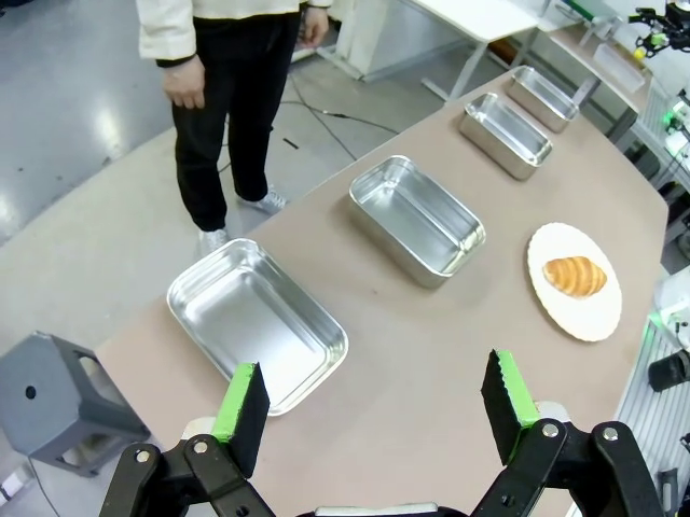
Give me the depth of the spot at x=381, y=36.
1908 mm.

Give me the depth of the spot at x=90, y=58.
1824 mm.

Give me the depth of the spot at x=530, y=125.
710 mm.

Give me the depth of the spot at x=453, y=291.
539 mm.

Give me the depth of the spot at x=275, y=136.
1794 mm.

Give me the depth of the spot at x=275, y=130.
1813 mm.

